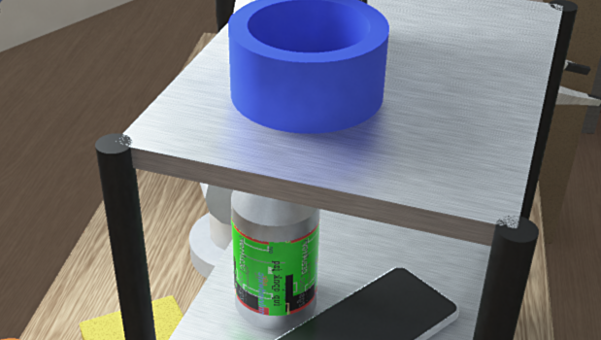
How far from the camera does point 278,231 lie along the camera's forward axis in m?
0.595

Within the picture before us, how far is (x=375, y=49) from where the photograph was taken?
0.494m

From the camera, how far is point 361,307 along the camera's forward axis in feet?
2.173

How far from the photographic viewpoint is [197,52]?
1.512m

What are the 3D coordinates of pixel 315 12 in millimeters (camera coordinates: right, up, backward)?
(10, 104, -554)

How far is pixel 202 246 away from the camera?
1.017m

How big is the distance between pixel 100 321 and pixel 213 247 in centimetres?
17.0

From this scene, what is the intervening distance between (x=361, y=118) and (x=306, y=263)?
15.5cm

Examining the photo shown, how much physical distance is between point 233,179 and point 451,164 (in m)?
0.125

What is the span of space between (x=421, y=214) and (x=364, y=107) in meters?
0.092

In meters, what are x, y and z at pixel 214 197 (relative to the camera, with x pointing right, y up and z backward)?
(-0.097, -0.031, -0.932)

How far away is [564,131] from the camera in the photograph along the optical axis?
88.08 inches

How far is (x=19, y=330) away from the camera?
83.77 inches

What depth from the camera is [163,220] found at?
1.114 metres

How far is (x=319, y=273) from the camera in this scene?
707 mm

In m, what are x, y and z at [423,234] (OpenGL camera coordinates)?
(0.111, -0.058, -0.752)

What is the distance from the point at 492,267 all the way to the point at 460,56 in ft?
0.647
